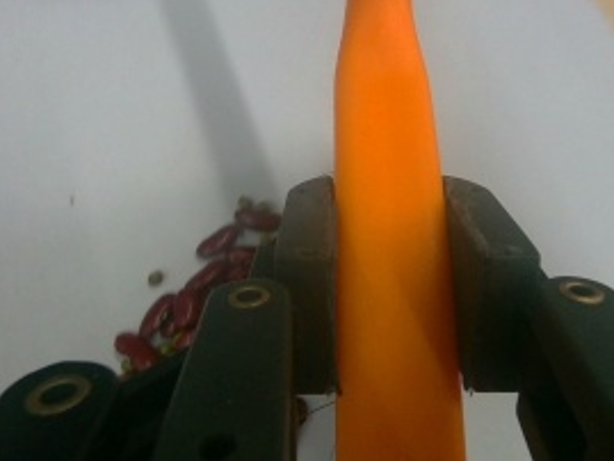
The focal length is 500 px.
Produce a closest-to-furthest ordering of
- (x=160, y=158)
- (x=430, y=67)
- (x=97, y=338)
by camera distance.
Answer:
(x=97, y=338) < (x=160, y=158) < (x=430, y=67)

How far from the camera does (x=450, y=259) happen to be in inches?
3.50

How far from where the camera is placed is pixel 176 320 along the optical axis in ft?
0.521

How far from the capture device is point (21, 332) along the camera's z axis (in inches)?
5.94

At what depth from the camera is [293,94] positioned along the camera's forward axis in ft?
0.666

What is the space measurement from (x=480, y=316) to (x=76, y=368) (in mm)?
58

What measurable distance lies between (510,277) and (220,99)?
5.86 inches

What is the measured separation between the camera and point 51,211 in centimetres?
16.6

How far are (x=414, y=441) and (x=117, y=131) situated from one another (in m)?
0.149

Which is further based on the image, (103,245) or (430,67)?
(430,67)

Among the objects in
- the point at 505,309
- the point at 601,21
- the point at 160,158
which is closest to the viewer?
the point at 505,309

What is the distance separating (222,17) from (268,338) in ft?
0.591

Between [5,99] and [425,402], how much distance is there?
0.561ft

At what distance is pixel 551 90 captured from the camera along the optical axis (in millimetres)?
240

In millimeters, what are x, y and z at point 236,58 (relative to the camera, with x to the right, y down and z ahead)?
(-28, -70, 203)

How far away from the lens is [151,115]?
186 mm

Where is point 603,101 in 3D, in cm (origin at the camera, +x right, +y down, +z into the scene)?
(15.5, -6.8, 24.6)

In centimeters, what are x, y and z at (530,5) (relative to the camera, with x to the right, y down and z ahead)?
(12.3, -12.4, 26.1)

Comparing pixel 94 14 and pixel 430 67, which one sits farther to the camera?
pixel 430 67

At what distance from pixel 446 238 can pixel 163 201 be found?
113mm

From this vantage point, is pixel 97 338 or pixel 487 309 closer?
pixel 487 309

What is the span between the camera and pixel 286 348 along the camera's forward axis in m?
0.063

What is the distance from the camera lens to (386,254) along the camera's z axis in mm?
86
